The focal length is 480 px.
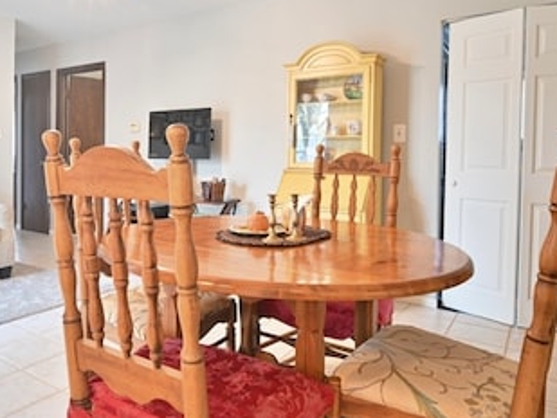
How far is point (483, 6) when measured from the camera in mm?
3295

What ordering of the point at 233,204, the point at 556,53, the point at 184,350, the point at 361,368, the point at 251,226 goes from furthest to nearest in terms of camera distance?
1. the point at 233,204
2. the point at 556,53
3. the point at 251,226
4. the point at 361,368
5. the point at 184,350

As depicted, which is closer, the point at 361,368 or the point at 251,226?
the point at 361,368

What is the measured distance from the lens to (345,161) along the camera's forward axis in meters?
2.38

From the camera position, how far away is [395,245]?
1.72 metres

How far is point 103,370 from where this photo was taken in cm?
110

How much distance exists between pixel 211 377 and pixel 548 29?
2.99m

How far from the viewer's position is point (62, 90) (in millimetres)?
5351

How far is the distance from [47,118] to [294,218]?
4901mm

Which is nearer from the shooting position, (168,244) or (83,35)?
(168,244)

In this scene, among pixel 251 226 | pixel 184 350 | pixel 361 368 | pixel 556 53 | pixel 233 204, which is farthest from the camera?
pixel 233 204

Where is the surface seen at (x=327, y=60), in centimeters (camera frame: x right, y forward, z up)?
(34, 361, 113)

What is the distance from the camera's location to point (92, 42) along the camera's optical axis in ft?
16.3

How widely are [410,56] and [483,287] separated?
163cm

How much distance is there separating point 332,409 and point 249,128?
10.1 feet

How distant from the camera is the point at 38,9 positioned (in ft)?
13.2

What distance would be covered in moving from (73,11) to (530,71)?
3.72 m

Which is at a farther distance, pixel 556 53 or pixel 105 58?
pixel 105 58

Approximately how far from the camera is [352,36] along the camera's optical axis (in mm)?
3692

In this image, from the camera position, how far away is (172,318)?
1619mm

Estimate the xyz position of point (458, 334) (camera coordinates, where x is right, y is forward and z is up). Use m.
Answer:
(1.03, 3.18, -0.72)

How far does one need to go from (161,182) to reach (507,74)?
117 inches

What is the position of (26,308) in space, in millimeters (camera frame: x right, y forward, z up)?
(-1701, 3043, -671)
